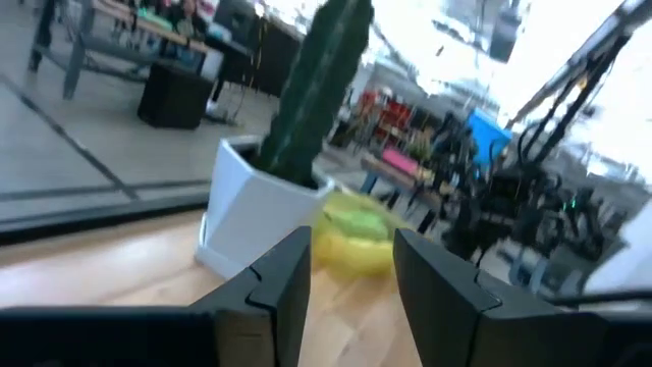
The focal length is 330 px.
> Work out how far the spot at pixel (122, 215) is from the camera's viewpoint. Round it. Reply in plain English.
Measured from the camera, the spot at pixel (122, 215) is 0.4 m away.
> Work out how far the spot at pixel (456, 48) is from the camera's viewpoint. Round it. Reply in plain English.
Measured from the camera, the spot at pixel (456, 48) is 4.3 m away.
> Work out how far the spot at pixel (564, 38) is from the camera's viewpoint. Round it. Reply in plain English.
Measured from the camera, the spot at pixel (564, 38) is 3.9 m away.
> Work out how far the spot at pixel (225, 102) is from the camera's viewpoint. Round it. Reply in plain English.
Measured from the camera, the spot at pixel (225, 102) is 4.4 m away.
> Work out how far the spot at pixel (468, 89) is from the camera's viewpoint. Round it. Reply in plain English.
Measured from the camera, the spot at pixel (468, 89) is 4.4 m away.
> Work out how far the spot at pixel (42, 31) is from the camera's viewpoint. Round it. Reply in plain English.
Measured from the camera, the spot at pixel (42, 31) is 3.2 m away.
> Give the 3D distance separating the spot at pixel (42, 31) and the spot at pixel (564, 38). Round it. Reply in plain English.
The distance separating the spot at pixel (42, 31) and the spot at pixel (564, 38) is roughly 5.7 m.
